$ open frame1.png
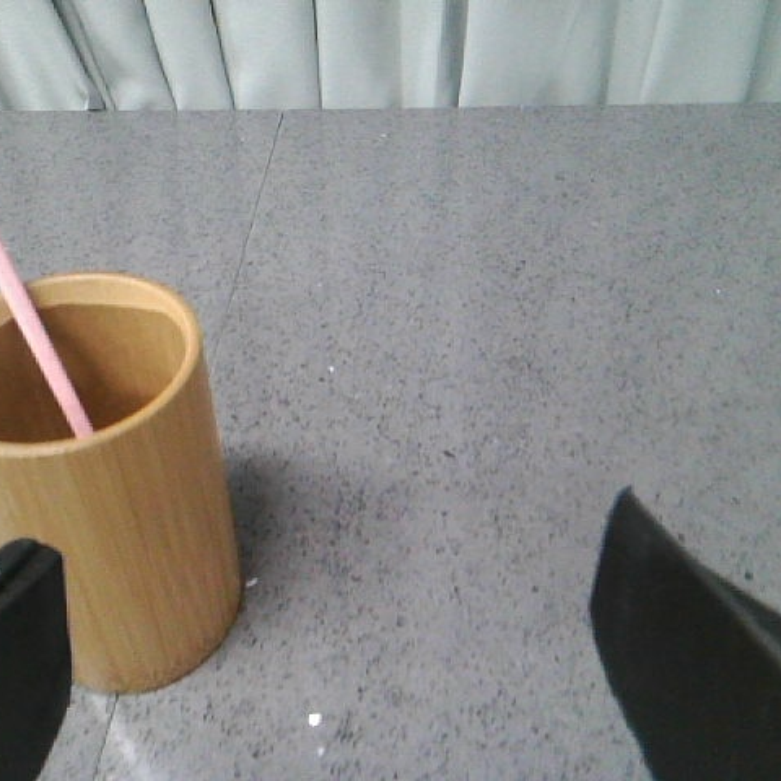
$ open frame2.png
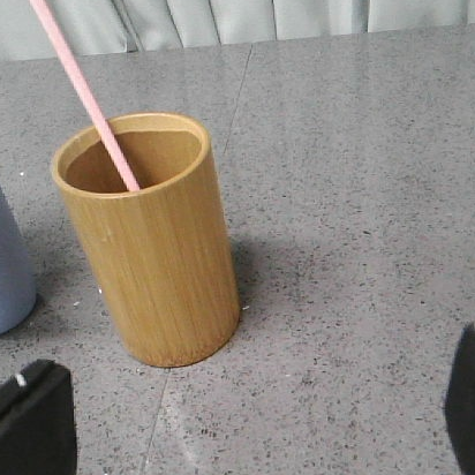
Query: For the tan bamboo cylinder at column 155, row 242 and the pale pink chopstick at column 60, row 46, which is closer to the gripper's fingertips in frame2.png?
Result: the tan bamboo cylinder
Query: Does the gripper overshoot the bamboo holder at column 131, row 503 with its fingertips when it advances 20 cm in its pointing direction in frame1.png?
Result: yep
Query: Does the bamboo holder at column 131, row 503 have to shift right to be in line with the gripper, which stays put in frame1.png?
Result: yep
